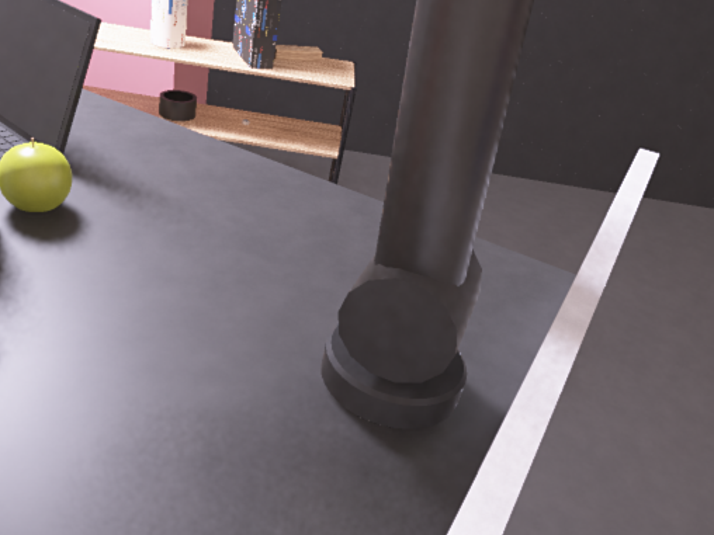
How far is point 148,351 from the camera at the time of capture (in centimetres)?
60.6

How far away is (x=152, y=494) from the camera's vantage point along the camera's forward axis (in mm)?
478

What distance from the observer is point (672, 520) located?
6.125 ft

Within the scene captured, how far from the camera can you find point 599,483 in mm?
1921

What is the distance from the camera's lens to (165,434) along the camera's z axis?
1.734ft

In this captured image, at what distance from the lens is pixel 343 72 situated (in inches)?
66.71

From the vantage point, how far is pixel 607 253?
0.573 metres

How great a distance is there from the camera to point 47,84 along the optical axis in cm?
86.9

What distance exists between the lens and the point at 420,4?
466 millimetres
